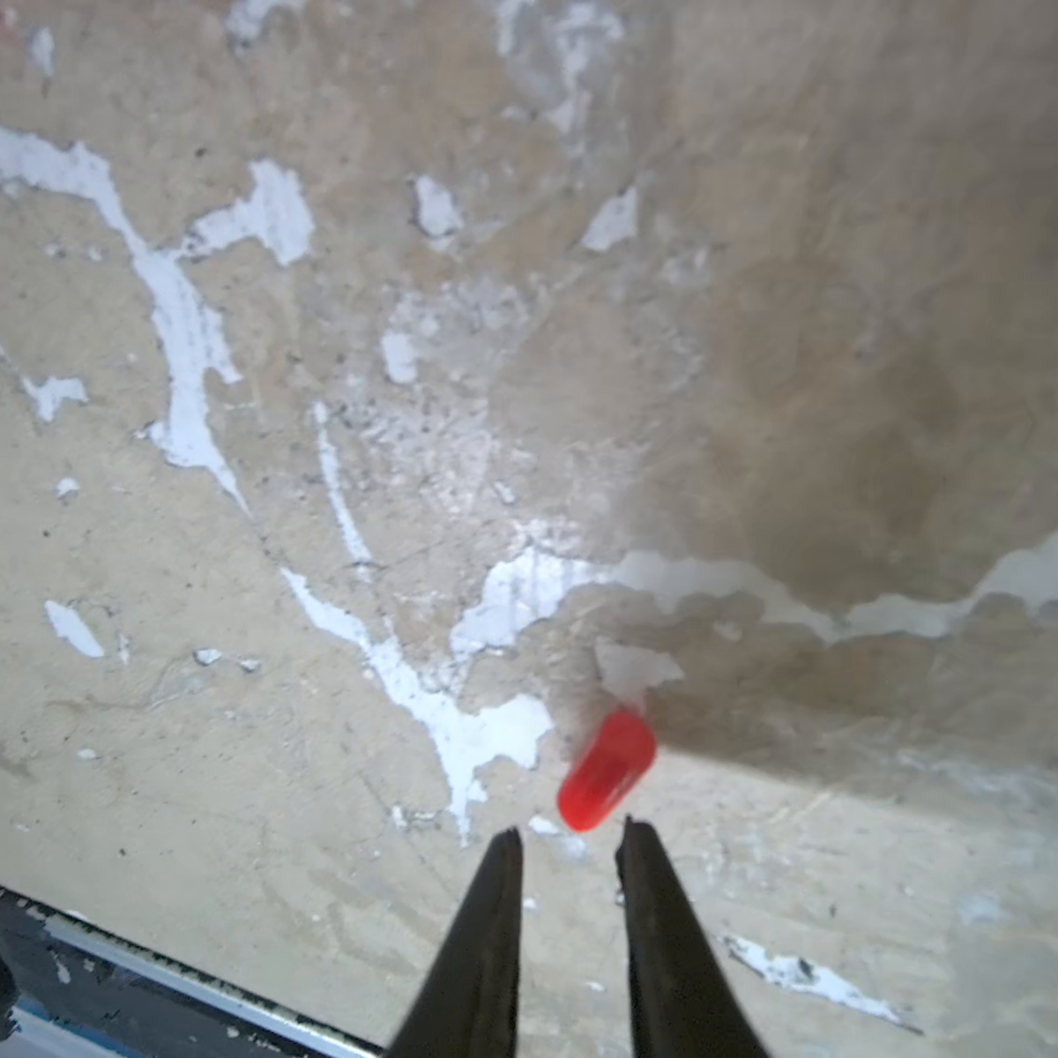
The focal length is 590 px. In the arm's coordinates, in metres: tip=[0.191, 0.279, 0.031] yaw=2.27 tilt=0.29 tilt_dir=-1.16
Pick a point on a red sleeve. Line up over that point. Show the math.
Red sleeve: pixel (607, 772)
Spot straight below the gripper: (597, 788)
Gap right in the picture ≈ 0.001 m
Gap up in the picture ≈ 0.003 m
Picture right, in the arm's axes = (cos(yaw), sin(yaw)) = (cos(2.27), sin(2.27)) = (-0.644, 0.765)
Picture up, in the arm's axes = (-sin(yaw), cos(yaw)) = (-0.765, -0.644)
Move = gap right × picture right + gap up × picture up = 0.001 × (-0.644, 0.765) + 0.003 × (-0.765, -0.644) = (-0.003, -0.001) m
Goal = tip + move = (0.191, 0.279) + (-0.003, -0.001) = (0.188, 0.278) m
Length of the move = √((-0.003)² + (-0.001)²) = 0.003 m
Lined up before the move (within 0.02 m)? 0.003 < 0.02, so yes
